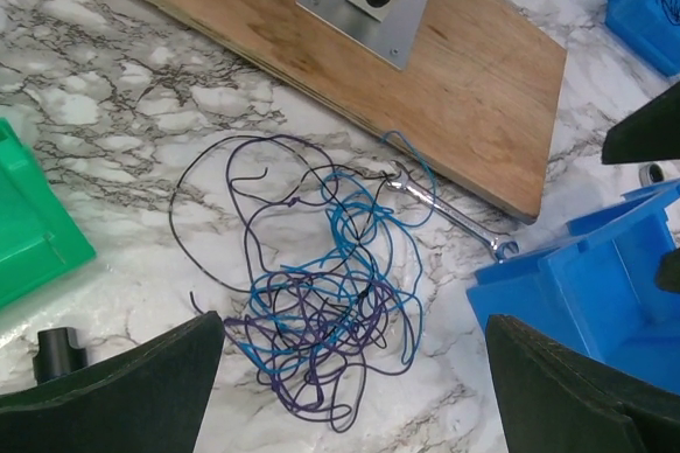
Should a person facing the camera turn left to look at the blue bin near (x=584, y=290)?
Yes.
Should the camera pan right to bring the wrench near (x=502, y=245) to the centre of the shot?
Yes.
